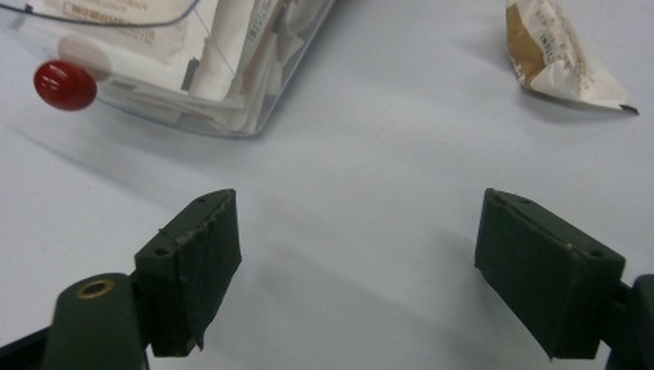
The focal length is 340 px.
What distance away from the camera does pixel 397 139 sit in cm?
13.4

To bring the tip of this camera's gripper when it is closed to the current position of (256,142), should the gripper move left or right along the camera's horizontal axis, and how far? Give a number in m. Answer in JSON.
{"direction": "left", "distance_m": 0.038}

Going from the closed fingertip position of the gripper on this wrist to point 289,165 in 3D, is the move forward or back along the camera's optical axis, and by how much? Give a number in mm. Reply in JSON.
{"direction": "forward", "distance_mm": 20}

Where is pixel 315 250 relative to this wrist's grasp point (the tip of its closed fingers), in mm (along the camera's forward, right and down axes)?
(5, -13, 16)

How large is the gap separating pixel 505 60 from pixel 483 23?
2.7 cm

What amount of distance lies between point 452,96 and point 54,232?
0.554ft

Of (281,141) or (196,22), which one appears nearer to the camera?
(196,22)

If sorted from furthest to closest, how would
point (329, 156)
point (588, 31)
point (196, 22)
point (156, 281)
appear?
point (588, 31) > point (329, 156) > point (196, 22) > point (156, 281)

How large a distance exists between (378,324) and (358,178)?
5.2 centimetres

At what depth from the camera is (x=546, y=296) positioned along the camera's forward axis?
68mm

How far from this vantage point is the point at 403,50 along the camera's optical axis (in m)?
0.159

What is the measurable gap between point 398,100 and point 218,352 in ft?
0.382

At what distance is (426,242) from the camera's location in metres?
0.115

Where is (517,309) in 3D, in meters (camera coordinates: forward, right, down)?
(0.076, 0.044, 0.029)

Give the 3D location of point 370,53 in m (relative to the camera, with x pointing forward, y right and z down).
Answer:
(0.160, 0.021, -0.063)

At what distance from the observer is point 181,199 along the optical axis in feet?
0.429

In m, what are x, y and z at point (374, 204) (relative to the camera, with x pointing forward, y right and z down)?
(0.123, 0.017, 0.007)

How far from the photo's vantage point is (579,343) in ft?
0.213

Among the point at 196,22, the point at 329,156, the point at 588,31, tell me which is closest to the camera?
the point at 196,22

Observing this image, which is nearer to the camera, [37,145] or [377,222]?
[377,222]

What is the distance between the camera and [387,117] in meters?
0.140

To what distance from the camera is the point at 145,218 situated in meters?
0.128

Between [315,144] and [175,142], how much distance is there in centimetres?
6.1

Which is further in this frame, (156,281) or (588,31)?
(588,31)

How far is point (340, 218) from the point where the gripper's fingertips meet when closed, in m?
0.012

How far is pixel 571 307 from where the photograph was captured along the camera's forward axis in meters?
0.063

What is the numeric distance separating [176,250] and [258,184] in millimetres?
70
